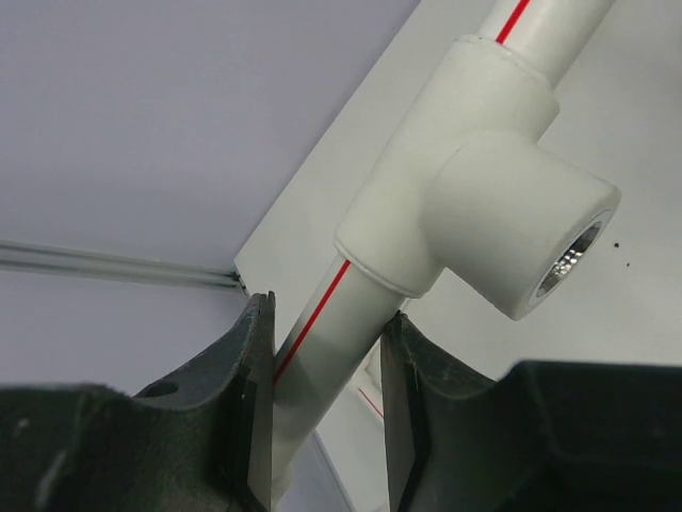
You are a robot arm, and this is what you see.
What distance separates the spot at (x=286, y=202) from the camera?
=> 74.7 cm
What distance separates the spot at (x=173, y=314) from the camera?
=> 69.8 cm
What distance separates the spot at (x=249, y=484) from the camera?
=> 8.3 cm
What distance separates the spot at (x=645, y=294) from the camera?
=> 39.2 cm
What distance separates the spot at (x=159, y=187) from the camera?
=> 63.2 cm
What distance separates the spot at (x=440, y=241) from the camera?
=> 10.0 cm
